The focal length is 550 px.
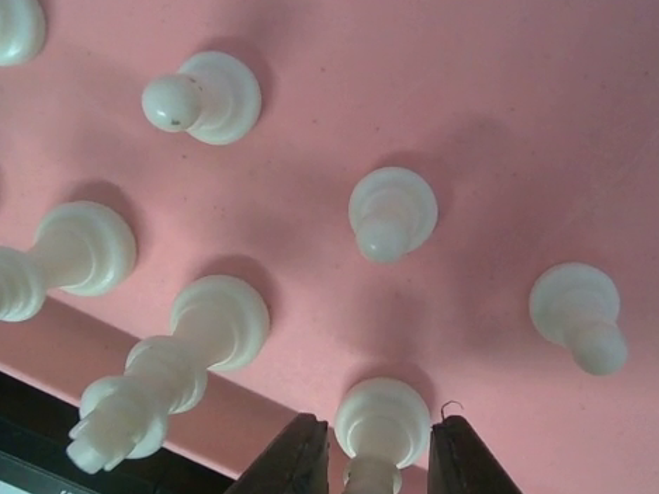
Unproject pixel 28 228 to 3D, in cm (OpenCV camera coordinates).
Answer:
(-6.2, -0.4, 11.9)

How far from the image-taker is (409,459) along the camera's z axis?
10.5cm

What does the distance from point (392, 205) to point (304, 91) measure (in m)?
0.026

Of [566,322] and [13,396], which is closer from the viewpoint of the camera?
[566,322]

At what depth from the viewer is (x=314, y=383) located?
11.6cm

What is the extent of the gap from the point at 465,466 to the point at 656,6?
0.077 metres

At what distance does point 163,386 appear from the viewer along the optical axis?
0.273 ft

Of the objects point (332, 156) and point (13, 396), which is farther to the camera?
point (13, 396)

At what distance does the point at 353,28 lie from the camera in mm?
94

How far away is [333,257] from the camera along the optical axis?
10.7 cm

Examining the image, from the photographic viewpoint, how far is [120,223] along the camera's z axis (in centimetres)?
11.1

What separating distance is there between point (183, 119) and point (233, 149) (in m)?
0.023

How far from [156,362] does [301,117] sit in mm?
48

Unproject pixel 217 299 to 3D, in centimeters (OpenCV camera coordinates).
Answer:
(-2.1, 1.0, 10.7)

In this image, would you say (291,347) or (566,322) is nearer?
(566,322)

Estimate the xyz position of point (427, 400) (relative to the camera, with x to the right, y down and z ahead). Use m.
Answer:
(0.020, 0.032, 0.112)

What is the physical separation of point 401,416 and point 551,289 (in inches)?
1.49

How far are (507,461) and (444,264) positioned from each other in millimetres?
46

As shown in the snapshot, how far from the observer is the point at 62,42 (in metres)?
0.105

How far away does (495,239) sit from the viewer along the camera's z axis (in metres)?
0.099

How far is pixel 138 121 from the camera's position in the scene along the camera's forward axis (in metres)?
0.107
